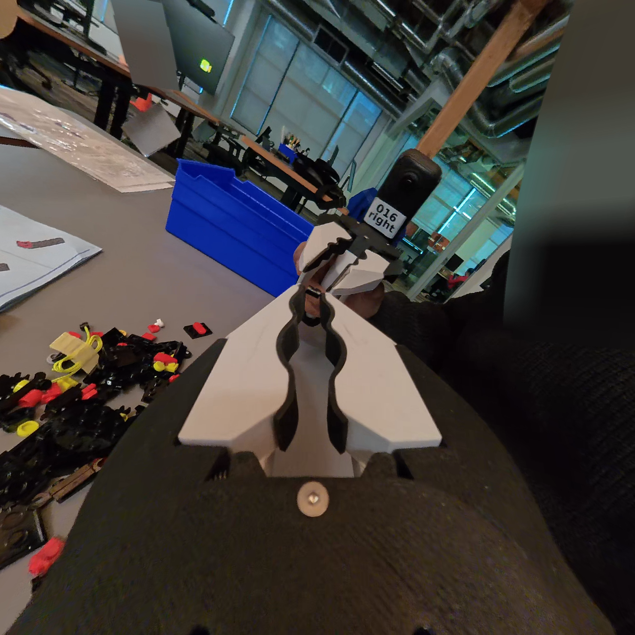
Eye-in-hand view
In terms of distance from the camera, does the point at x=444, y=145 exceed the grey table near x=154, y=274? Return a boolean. True
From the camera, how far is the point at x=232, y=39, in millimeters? 4455 mm
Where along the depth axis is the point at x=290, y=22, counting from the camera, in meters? 4.701 m
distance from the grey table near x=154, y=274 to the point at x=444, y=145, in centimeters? 593.8 cm
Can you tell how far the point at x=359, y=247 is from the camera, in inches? 10.2 in
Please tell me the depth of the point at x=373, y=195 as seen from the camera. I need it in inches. 95.0 in
